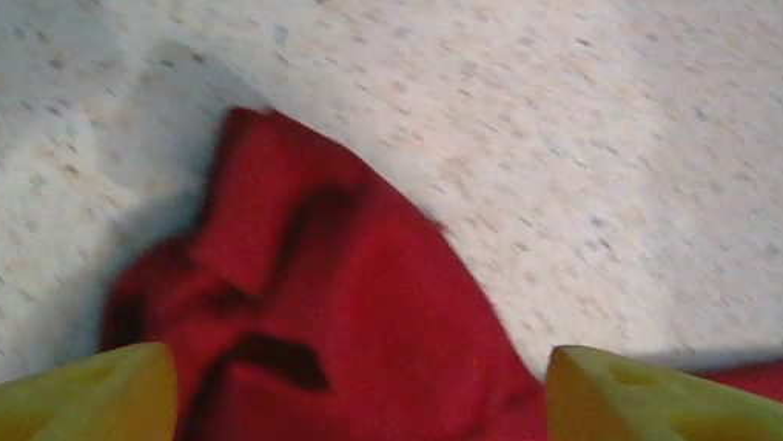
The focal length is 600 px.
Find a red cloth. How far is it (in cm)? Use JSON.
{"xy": [358, 393], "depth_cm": 16.7}
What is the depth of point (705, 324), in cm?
24.9
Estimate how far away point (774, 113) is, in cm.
28.0
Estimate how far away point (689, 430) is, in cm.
6.9
